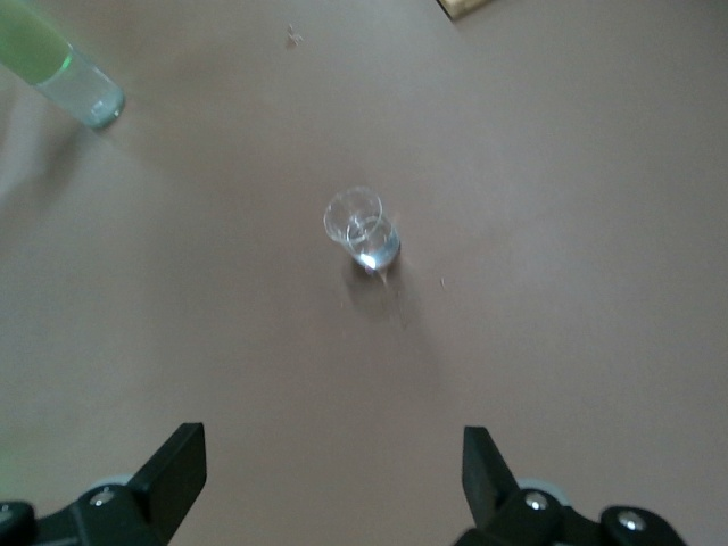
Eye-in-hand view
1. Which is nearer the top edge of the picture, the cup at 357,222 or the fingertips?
The cup at 357,222 is closer to the top edge than the fingertips.
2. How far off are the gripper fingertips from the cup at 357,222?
Distance is 269 millimetres.
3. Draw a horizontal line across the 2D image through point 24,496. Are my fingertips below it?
No.
